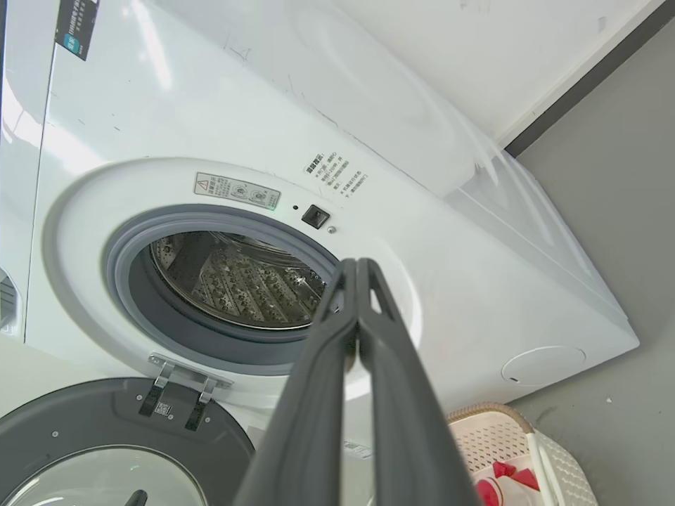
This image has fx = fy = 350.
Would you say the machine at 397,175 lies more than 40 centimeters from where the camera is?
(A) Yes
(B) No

B

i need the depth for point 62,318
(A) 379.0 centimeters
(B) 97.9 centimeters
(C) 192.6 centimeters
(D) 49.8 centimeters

D

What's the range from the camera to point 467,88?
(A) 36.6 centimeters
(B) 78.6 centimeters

B

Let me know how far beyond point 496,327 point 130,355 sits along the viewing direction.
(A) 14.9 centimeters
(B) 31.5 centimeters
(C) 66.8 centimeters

A

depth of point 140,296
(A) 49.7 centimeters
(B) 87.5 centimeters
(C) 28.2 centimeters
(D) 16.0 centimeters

A

